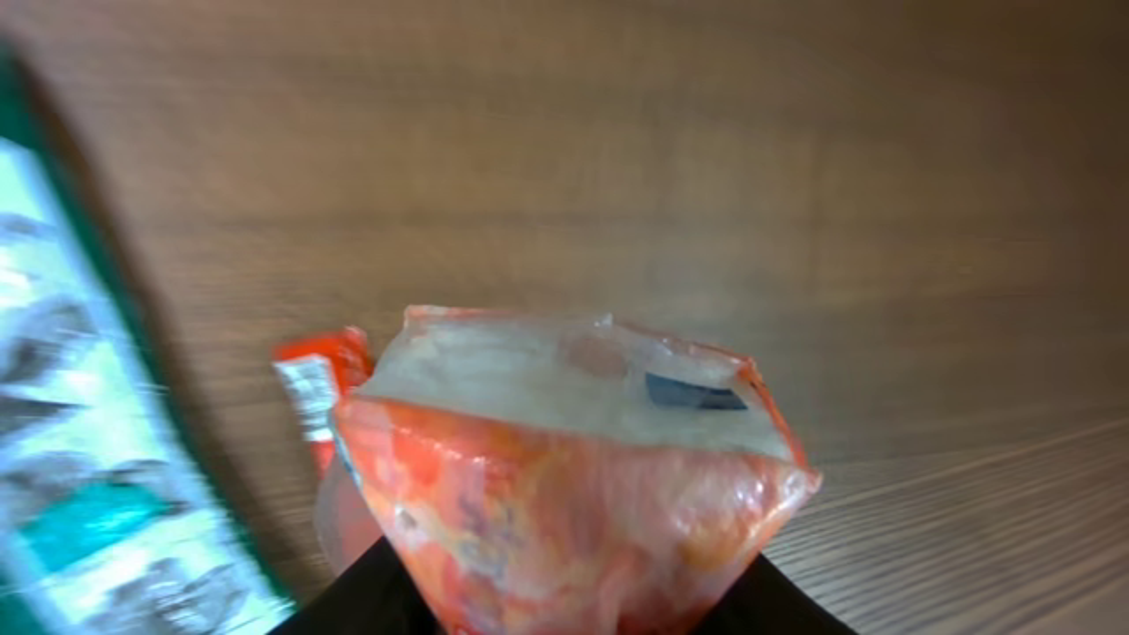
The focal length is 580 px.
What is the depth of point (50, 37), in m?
0.20
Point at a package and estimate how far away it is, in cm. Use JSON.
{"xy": [574, 455], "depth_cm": 6.3}
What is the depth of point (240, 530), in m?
0.22
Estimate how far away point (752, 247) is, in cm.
31.3
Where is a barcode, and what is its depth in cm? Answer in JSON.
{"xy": [307, 371], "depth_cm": 22.9}
